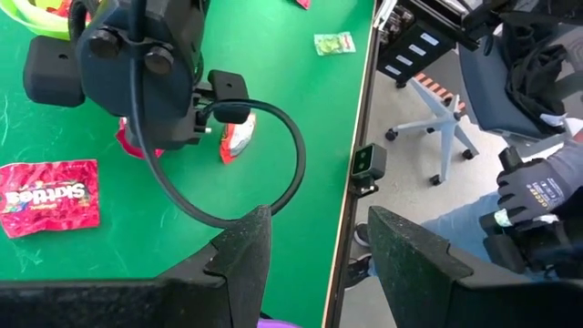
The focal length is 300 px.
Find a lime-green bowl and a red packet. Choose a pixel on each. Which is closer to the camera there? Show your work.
Lime-green bowl: pixel (51, 30), depth: about 24.6 cm
Red packet: pixel (49, 192), depth: about 28.7 cm
Comparison: 24.6 < 28.7
Closer to the camera: lime-green bowl
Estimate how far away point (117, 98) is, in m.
0.185
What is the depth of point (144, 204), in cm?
32.6
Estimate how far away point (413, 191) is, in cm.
160.1
